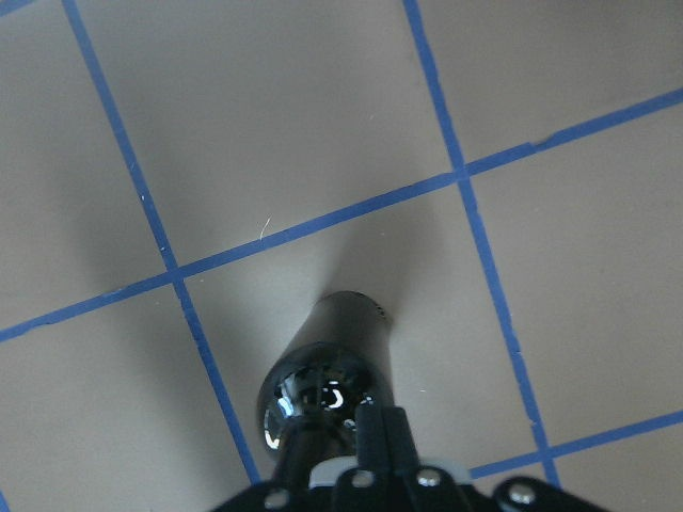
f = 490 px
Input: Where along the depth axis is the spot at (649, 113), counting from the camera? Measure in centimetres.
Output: 35.5 centimetres.
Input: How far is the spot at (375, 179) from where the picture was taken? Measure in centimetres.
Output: I'd say 37.9 centimetres.
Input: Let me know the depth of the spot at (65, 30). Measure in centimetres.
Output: Maybe 38.0 centimetres.
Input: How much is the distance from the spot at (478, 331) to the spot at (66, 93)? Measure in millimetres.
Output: roughly 376 millimetres
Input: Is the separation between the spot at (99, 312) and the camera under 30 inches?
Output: yes
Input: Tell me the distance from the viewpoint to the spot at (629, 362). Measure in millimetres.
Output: It's 385 millimetres away.
